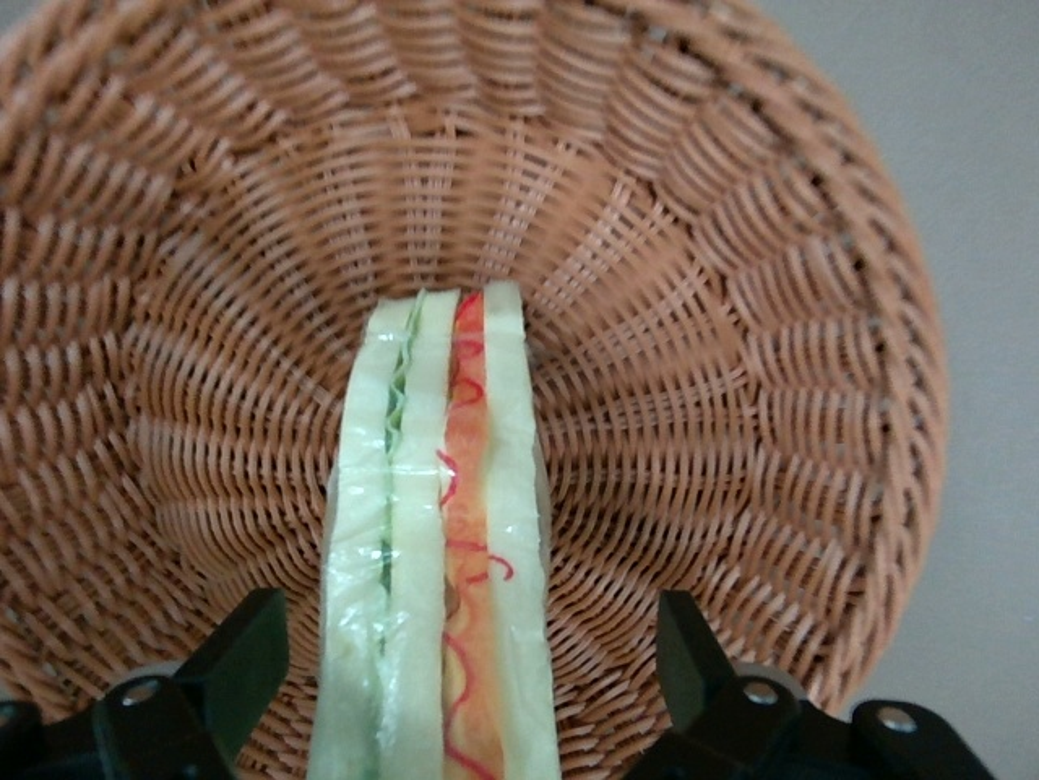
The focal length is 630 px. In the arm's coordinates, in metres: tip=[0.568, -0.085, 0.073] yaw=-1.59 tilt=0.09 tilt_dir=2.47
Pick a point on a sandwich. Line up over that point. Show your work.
Sandwich: pixel (439, 571)
Spot straight below the gripper: (477, 600)
Gap right in the image ≈ -0.005 m
Gap up in the image ≈ 0.021 m
Image right, in the arm's axes = (cos(yaw), sin(yaw)) = (cos(-1.59), sin(-1.59)) = (-0.019, -1.000)
Image up, in the arm's axes = (-sin(yaw), cos(yaw)) = (1.000, -0.019)
Move = gap right × image right + gap up × image up = -0.005 × (-0.019, -1.000) + 0.021 × (1.000, -0.019) = (0.021, 0.005) m
Target = tip + move = (0.568, -0.085) + (0.021, 0.005) = (0.589, -0.080) m
Distance to move = √(0.021² + 0.005²) = 0.022 m
Lined up before the move (within 0.02 m)? 0.022 ≥ 0.02, so no
